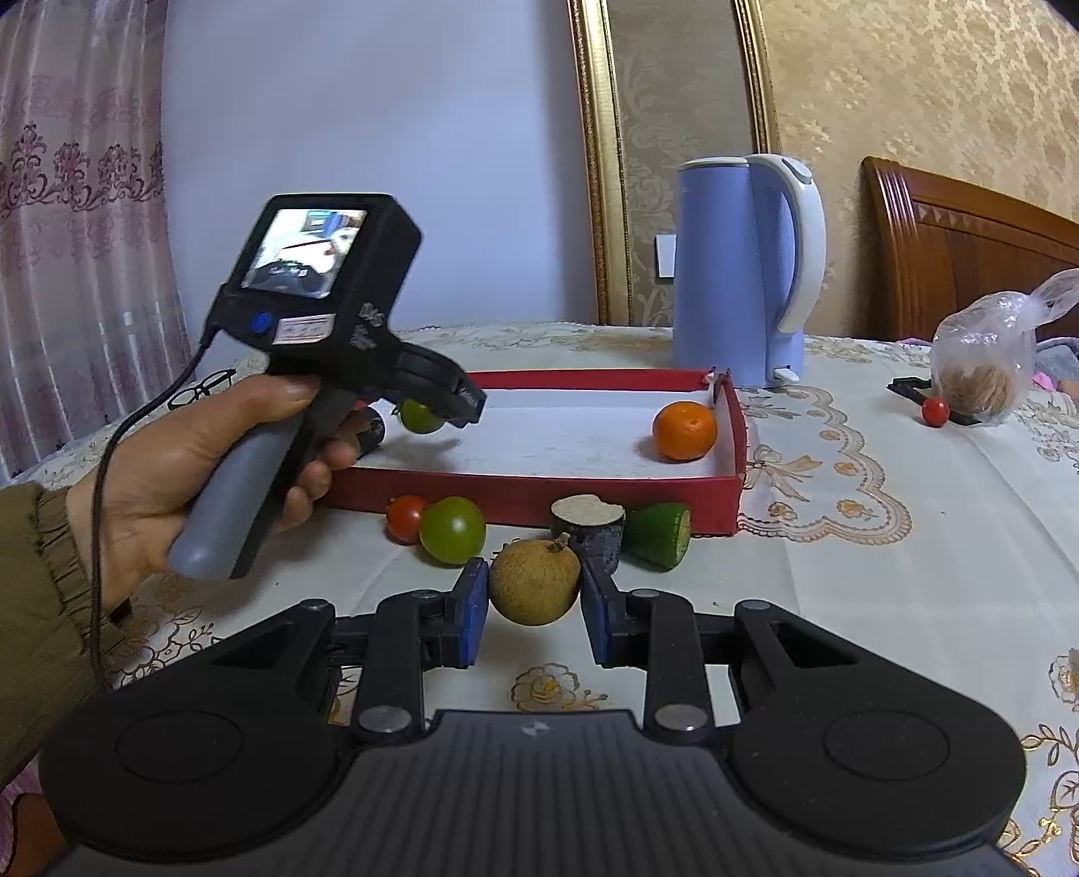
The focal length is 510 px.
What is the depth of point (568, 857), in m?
0.036
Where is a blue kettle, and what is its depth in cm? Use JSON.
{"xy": [750, 217], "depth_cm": 41.2}
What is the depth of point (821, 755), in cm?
4.4
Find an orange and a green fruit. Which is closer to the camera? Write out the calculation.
Orange: pixel (683, 430), depth ≈ 32.4 cm
Green fruit: pixel (451, 528), depth ≈ 24.9 cm
Depths: 24.9 < 32.4
Closer to the camera: green fruit
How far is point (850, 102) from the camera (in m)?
0.776
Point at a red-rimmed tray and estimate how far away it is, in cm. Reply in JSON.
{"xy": [552, 436], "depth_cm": 39.6}
